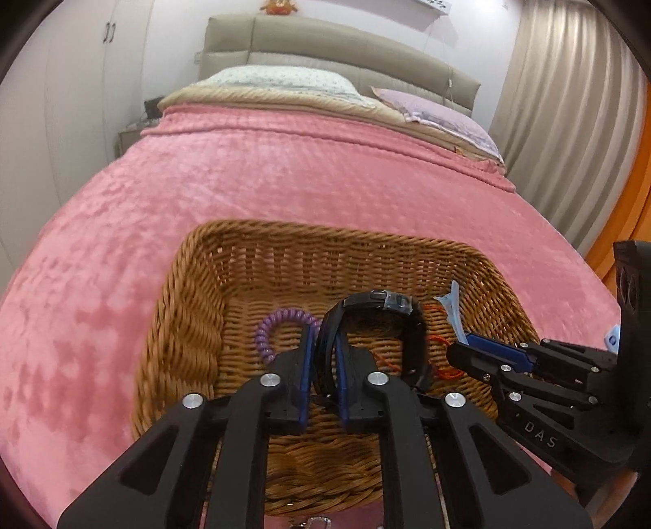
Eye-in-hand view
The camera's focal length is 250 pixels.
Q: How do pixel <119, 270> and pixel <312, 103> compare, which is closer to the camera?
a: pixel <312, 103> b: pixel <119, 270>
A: b
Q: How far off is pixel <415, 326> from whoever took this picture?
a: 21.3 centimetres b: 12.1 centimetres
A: b
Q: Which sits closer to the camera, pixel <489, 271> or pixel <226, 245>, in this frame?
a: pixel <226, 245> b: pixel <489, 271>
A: a
